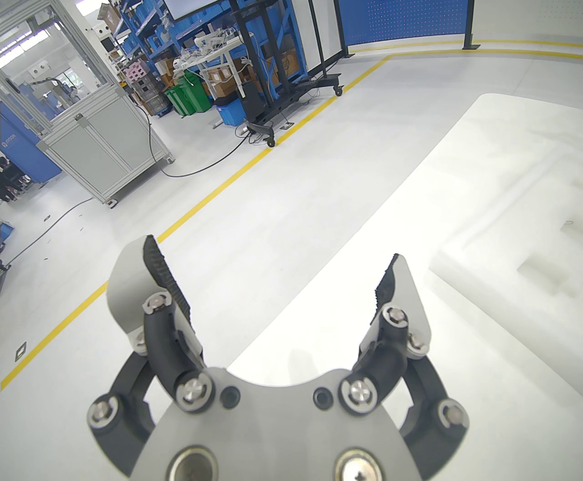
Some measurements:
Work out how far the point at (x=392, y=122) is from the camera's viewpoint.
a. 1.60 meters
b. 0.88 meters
a
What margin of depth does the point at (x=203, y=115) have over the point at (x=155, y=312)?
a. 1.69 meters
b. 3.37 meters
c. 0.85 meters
b
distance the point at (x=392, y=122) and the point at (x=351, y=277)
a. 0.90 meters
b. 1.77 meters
b
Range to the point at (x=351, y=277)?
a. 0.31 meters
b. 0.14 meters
a
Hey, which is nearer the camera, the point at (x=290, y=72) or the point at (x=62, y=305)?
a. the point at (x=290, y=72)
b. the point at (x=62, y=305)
b
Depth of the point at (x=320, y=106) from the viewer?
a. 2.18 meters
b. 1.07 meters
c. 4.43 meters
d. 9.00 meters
a
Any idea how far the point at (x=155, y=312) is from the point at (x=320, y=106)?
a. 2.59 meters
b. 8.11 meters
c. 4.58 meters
a
